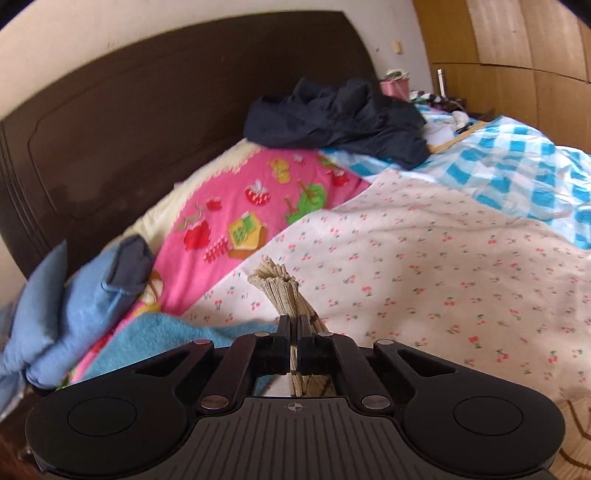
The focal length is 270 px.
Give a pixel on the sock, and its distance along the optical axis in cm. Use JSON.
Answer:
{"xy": [275, 283], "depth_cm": 15.6}

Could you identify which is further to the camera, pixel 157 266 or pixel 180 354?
pixel 157 266

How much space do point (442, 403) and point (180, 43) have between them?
0.970m

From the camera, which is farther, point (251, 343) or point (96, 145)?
point (96, 145)

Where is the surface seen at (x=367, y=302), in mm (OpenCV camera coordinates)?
(91, 61, 341)

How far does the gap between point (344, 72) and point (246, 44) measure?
17.69 inches

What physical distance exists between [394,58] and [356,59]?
632 mm

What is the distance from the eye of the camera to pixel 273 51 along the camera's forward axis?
0.787 meters

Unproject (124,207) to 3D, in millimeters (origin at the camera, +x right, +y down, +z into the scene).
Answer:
(-463, -128, 635)

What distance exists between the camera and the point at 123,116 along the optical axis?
57.8 cm

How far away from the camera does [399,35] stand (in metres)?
1.327

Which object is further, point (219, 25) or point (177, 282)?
point (219, 25)

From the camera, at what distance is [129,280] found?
380 millimetres

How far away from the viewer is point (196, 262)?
0.445 meters

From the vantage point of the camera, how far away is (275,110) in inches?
23.73

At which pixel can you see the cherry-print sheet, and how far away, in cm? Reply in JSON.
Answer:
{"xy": [424, 265], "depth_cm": 36.2}

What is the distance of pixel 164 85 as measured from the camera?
24.43 inches

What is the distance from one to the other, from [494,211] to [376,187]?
25.3 centimetres

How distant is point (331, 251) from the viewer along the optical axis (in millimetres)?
437
